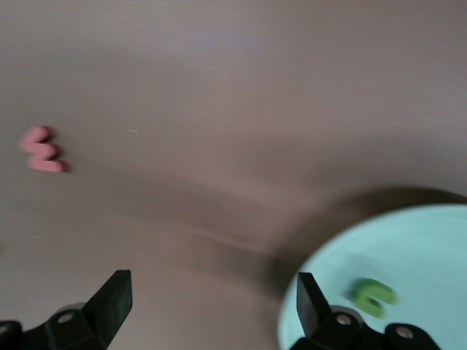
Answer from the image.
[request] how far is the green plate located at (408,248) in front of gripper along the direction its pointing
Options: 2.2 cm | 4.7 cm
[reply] 2.2 cm
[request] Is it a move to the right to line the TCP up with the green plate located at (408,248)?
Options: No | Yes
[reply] Yes
